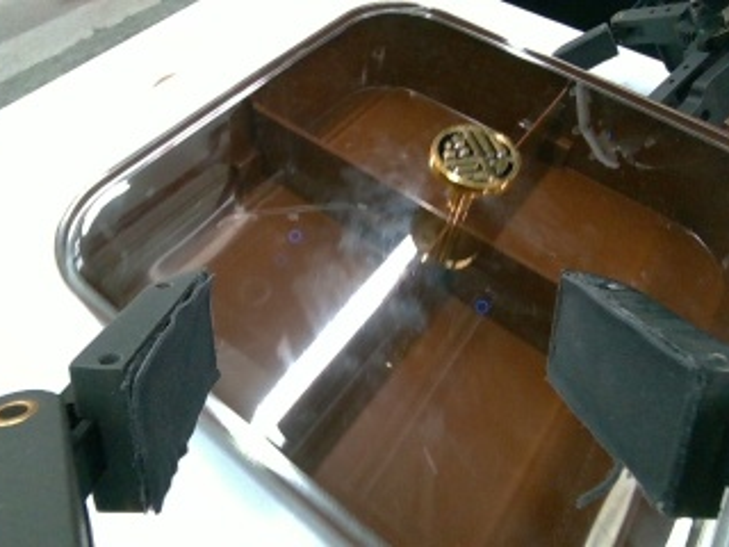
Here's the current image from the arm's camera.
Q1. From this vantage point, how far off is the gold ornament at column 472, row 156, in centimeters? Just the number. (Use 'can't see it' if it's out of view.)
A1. 18.6

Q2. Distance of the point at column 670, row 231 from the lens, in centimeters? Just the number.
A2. 28.6

